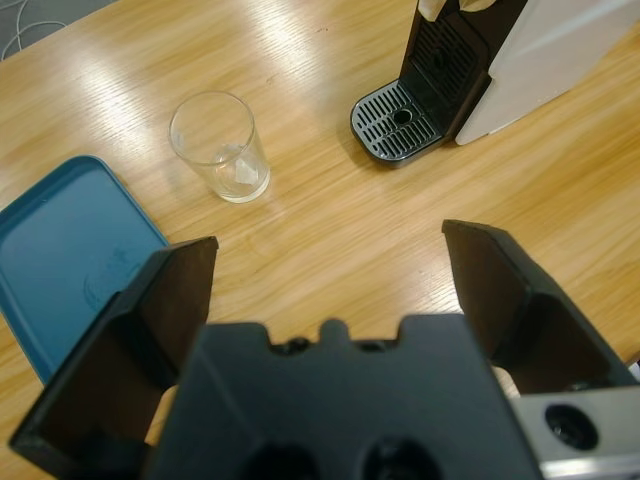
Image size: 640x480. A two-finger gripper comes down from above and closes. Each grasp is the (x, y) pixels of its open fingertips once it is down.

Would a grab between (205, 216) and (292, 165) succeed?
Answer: No

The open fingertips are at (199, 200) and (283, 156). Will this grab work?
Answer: No

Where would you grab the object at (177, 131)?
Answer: [[177, 167], [262, 120]]

